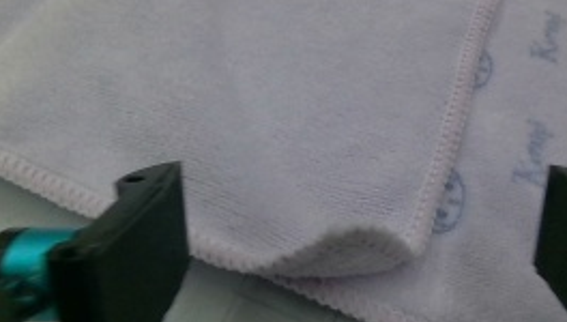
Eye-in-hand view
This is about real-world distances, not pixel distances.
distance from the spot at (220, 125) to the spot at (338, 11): 7 centimeters.
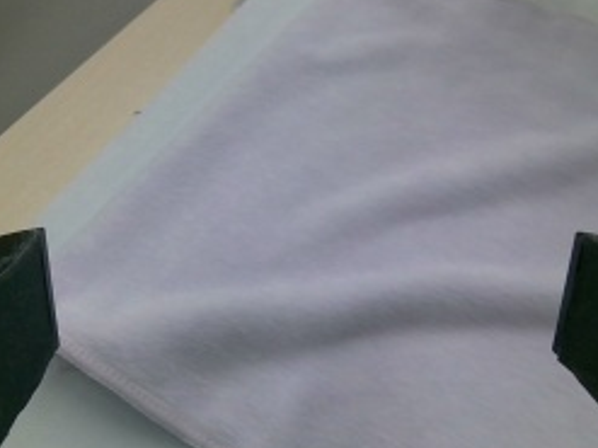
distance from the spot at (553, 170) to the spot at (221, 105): 18 centimeters.
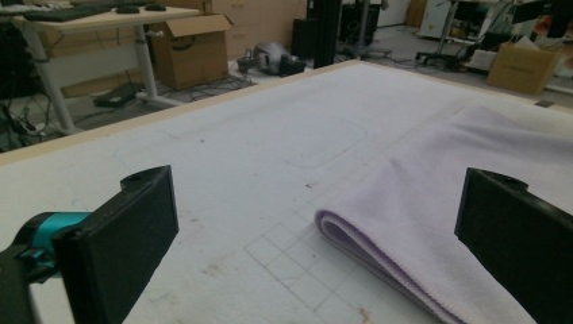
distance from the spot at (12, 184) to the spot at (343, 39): 401 centimeters.
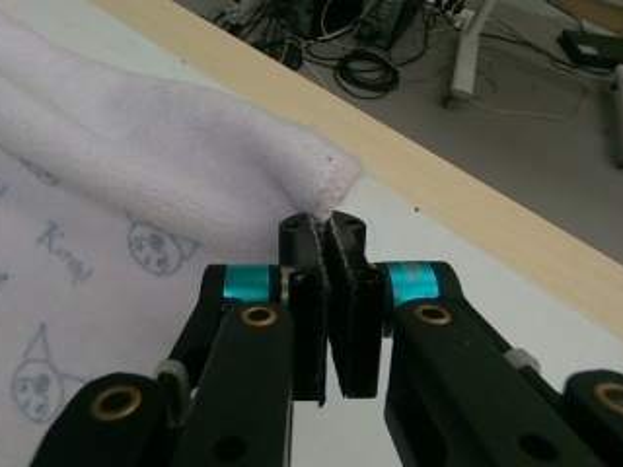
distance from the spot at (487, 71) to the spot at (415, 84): 32 centimeters.
